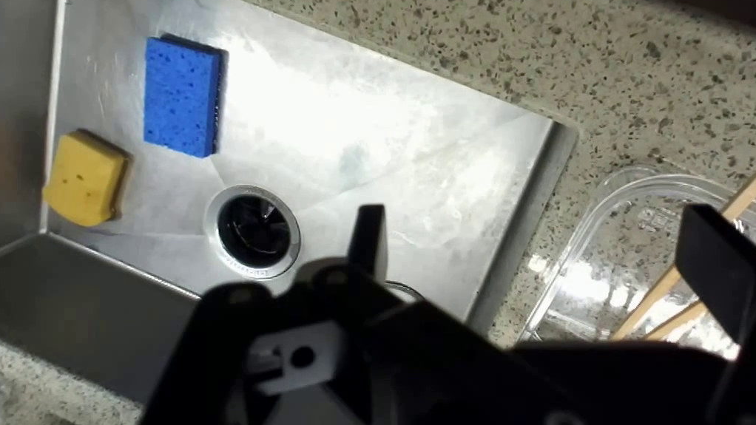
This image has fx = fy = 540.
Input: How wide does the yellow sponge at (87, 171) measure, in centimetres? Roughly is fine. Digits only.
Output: 8
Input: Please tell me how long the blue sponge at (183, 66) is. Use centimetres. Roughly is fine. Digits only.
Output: 11
